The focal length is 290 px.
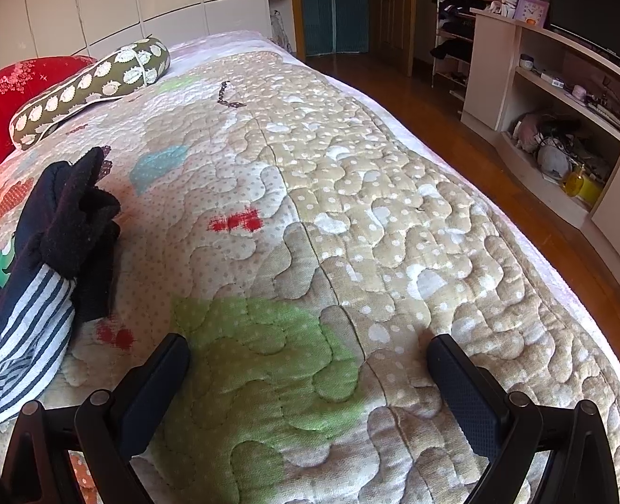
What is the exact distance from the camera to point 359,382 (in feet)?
0.304

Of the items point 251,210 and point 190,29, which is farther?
point 190,29

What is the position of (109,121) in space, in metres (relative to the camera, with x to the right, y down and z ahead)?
(-0.279, -0.183, 0.302)

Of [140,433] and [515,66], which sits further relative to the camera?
[515,66]

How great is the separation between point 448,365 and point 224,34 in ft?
4.180

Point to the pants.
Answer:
(44, 258)

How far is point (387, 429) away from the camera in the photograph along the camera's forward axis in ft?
0.264

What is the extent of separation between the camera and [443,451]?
7.2 centimetres

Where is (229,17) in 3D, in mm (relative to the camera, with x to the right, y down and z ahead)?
(-535, -1561, 1401)

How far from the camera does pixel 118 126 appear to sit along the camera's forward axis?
27.4 centimetres

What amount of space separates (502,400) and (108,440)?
0.337 ft

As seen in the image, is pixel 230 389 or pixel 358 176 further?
pixel 358 176

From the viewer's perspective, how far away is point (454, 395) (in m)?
0.077

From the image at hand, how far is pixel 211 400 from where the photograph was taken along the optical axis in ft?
0.290

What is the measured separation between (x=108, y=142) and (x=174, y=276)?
24.3cm

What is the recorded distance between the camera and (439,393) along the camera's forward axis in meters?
0.087

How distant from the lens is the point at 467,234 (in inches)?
5.17

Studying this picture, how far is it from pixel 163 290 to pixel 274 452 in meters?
0.084
